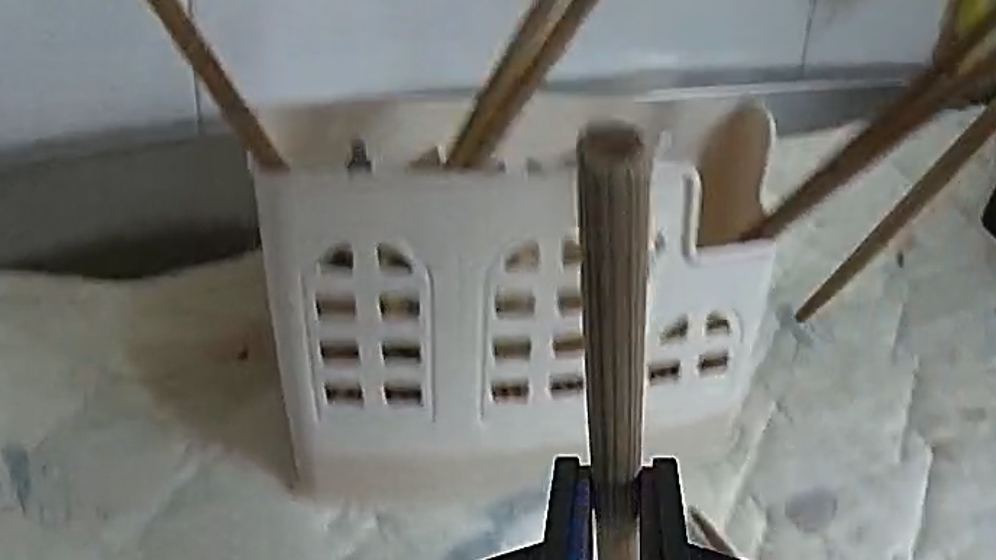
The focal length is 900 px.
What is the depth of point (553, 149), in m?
0.347
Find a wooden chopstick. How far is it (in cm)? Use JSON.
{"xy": [236, 104], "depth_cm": 24.6}
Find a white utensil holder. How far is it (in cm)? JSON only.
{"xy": [430, 339], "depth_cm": 30.6}
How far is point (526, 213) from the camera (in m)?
0.288
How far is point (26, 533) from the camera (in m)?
0.284
